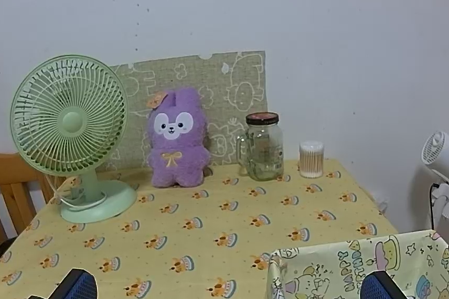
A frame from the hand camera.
Question: Wider than 20cm? I mean the purple plush rabbit at (179, 157). (Y/N)
Answer: N.

Question: How far away from the viewer does the green desk fan at (68, 116) sit? Reply in plain English.
Answer: The distance between the lens and the green desk fan at (68, 116) is 47.1cm.

Question: Longest visible extent of the purple plush rabbit at (179, 157)? Reply in plain English.
Answer: At full length, the purple plush rabbit at (179, 157) measures close to 21.9cm.

